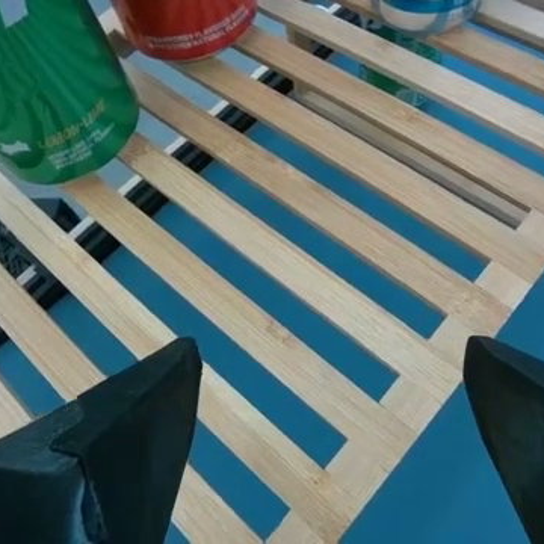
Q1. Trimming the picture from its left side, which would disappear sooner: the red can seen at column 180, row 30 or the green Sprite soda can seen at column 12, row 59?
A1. The green Sprite soda can

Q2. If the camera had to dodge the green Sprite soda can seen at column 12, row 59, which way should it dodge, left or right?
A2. Right

